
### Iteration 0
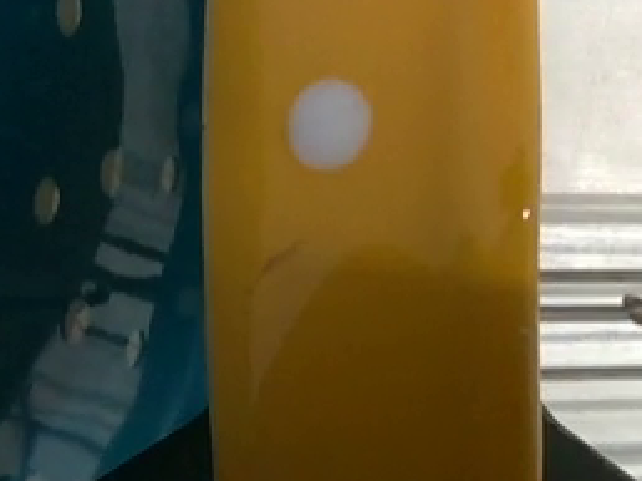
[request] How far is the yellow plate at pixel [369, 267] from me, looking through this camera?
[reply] Around 0.078 meters.
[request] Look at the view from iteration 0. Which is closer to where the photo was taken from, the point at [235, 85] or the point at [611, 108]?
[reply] The point at [235, 85].
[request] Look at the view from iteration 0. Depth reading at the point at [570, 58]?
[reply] Around 0.268 meters.

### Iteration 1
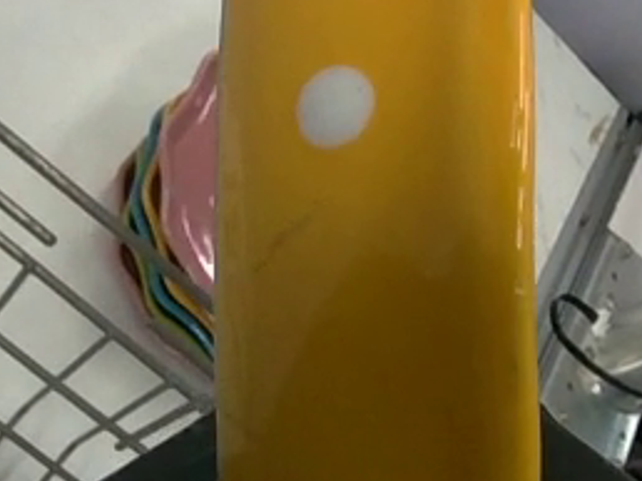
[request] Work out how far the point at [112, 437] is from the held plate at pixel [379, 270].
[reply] Around 0.470 meters.
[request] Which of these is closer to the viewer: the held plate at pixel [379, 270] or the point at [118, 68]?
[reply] The held plate at pixel [379, 270].
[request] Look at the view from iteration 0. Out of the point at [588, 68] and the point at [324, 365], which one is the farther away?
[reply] The point at [588, 68].
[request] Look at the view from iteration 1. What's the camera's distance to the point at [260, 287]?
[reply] Around 0.077 meters.
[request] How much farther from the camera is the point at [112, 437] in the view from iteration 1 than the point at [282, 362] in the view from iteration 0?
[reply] 0.438 meters.
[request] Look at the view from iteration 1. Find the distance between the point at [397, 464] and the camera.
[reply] Around 0.075 meters.
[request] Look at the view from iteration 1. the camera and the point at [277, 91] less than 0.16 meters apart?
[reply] Yes.
